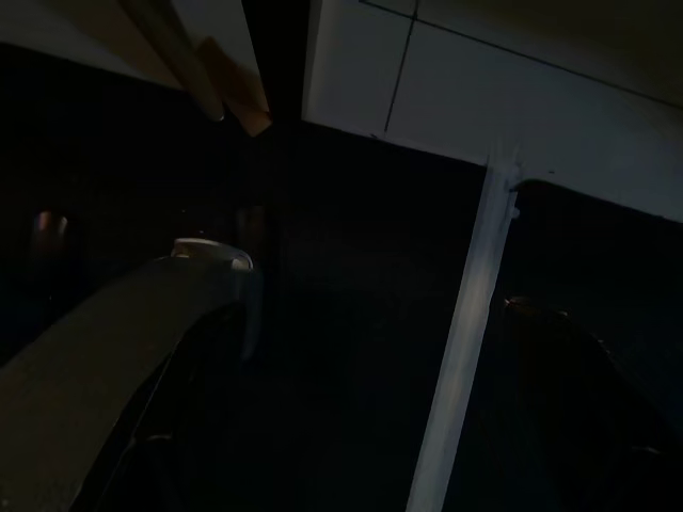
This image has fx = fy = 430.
Judge whether pixel 529,62 lies more than 40 centimeters away from the camera.
Yes.
Tell me if pixel 613,66 is beyond 44 centimeters from the camera.
Yes.
What's the depth of pixel 211,40 in this frame, in cm? Reply in plain English.
Relative to the camera, pixel 211,40 sits at a depth of 62.8 centimeters.
What distance is pixel 427,371 from the camera at, in cm? Reply in plain English.
Relative to the camera, pixel 427,371 sits at a depth of 71.0 centimeters.
How far off is pixel 455,422 from whoever took this picture, in cm? Reply in plain English.
In this image, the depth of pixel 455,422 is roughly 71.9 centimeters.
